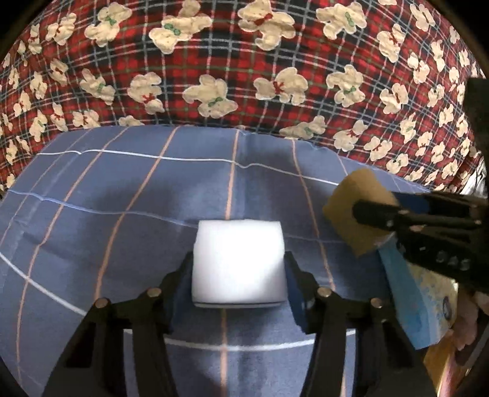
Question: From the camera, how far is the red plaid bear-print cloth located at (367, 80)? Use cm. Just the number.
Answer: 18.2

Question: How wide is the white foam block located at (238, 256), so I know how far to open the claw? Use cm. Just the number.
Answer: 5.2

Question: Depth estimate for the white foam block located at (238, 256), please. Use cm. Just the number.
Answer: 10.6

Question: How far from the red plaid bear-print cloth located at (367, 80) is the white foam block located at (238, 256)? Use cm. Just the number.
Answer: 30.6

